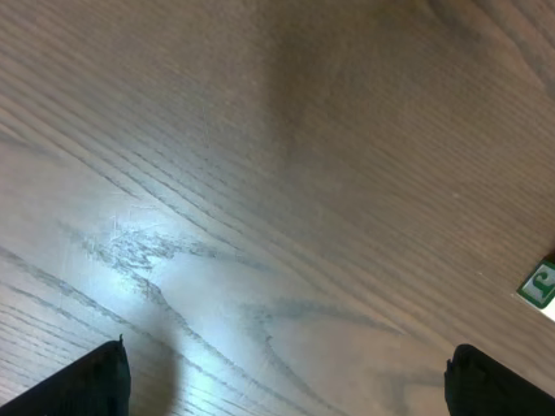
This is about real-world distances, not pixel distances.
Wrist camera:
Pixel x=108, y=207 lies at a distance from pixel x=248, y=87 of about 110 mm.
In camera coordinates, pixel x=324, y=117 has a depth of 255 mm.
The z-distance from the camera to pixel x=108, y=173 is 253 mm.
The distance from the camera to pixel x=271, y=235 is 267 mm.
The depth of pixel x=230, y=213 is 263 mm.
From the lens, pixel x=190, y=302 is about 273 mm away.
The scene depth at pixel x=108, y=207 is 257 mm.
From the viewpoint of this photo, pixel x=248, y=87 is 249 mm away.
